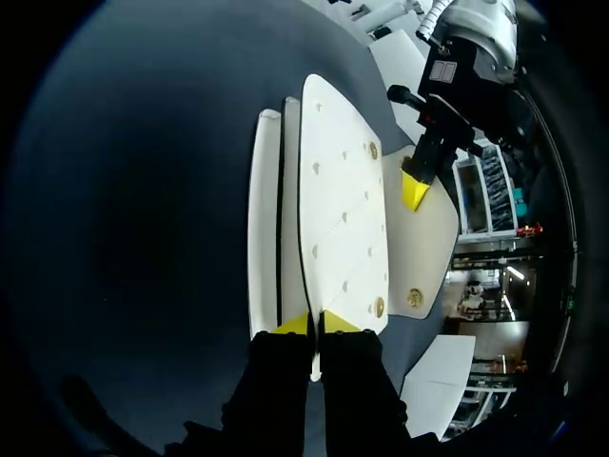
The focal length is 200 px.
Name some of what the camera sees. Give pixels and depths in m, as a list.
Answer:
- quilted panel [343, 201]: 0.138 m

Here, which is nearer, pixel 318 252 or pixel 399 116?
pixel 318 252

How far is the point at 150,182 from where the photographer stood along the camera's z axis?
93 millimetres

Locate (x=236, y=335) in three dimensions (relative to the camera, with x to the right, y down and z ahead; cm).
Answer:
(-5.6, 7.1, 12.4)

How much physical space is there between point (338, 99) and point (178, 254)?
0.558 feet

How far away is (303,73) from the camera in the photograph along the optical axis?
0.194 metres

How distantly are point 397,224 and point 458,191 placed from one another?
260.5 centimetres

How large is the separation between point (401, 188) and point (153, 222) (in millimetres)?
230

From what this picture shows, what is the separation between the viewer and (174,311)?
98mm

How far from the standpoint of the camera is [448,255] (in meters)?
0.166

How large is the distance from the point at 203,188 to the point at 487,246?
3040mm

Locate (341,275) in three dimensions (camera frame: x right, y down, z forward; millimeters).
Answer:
(17, 25, 129)

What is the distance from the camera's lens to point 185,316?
102 mm

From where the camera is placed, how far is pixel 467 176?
7.030 ft

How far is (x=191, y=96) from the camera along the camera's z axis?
107 millimetres

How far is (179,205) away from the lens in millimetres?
107

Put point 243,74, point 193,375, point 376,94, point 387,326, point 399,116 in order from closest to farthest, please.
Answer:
point 193,375
point 243,74
point 387,326
point 376,94
point 399,116

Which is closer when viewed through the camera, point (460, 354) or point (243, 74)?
point (243, 74)
